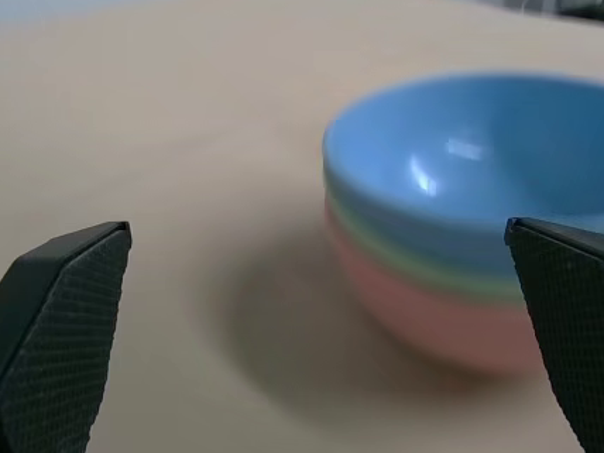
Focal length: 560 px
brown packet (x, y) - not found
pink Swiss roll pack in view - no
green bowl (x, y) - [422, 271]
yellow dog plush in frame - no
